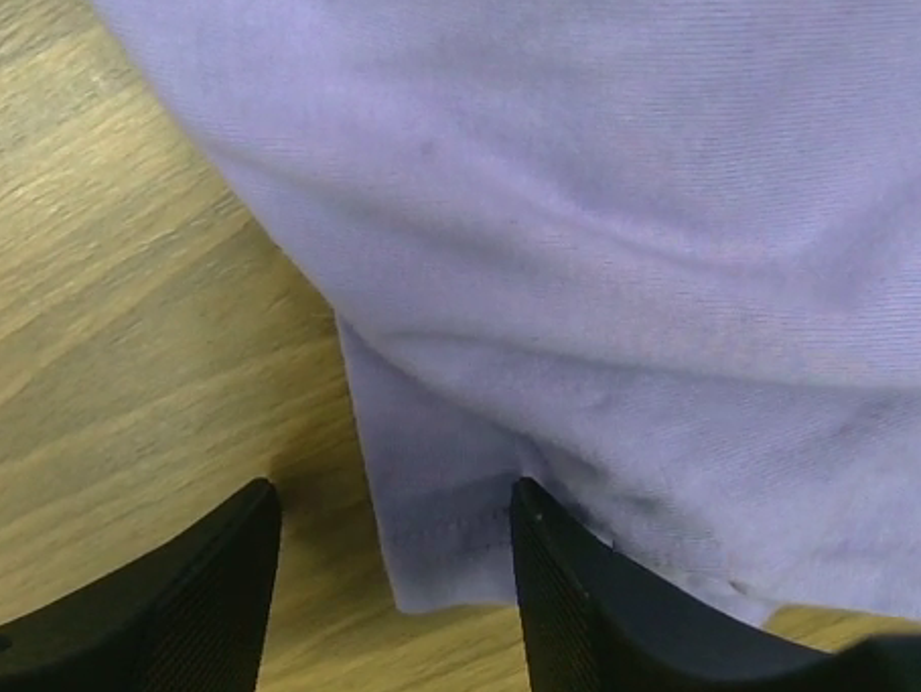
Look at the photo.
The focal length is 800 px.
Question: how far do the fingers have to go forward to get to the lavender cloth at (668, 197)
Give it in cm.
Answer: 0.8 centimeters.

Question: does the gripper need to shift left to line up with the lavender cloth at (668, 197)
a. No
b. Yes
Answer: a. No

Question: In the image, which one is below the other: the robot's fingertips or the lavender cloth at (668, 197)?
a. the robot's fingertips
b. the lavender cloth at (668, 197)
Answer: a. the robot's fingertips

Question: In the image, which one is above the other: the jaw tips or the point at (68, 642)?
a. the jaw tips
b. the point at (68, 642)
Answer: a. the jaw tips

